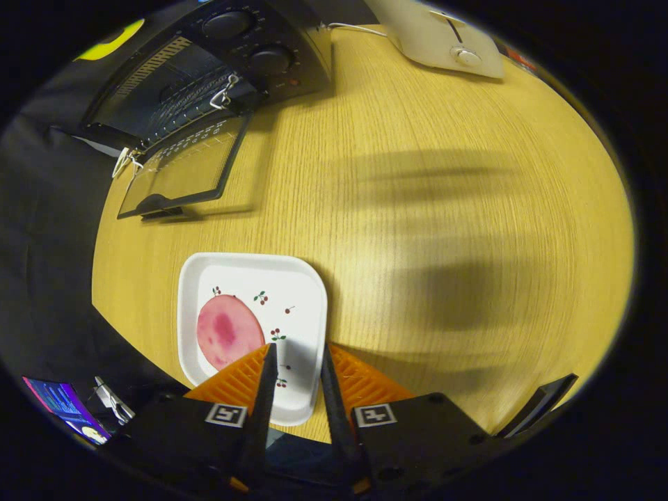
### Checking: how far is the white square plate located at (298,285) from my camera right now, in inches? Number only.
6.3

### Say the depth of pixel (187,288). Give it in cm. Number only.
17.9

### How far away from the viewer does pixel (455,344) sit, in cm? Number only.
12.5

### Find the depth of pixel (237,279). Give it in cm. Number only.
17.6

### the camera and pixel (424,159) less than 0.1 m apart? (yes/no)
No

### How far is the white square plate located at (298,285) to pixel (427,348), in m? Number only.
0.105

